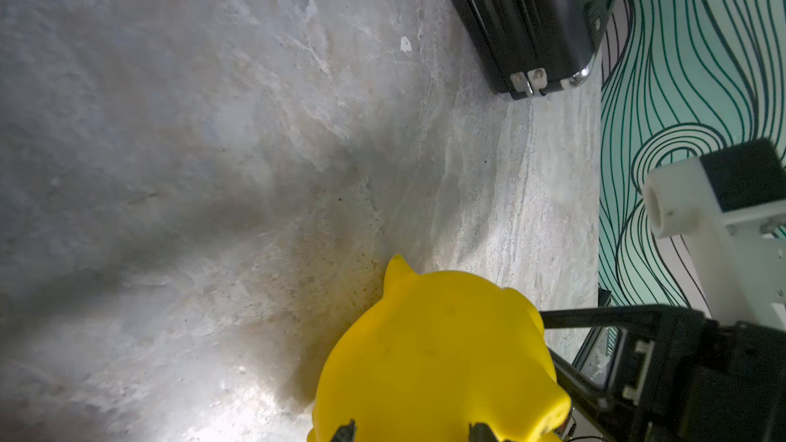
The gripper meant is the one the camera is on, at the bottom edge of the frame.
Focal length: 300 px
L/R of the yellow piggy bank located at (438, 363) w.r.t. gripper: Right
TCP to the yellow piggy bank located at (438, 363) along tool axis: 2 cm
